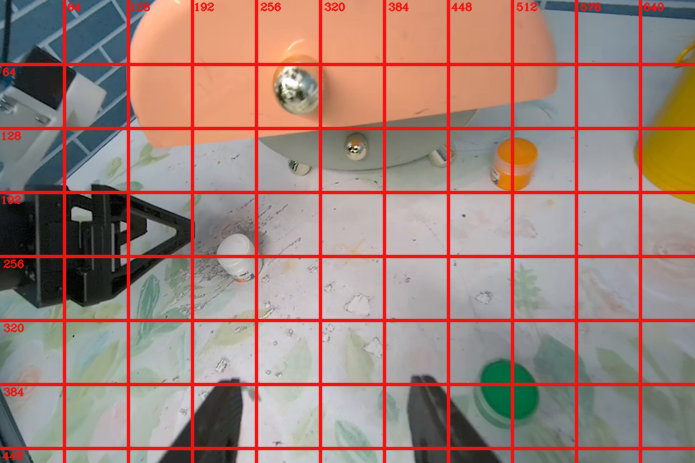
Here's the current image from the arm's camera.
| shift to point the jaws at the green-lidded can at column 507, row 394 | Right: 11.5 centimeters, down: 10.4 centimeters. |
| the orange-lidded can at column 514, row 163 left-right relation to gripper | Right. |
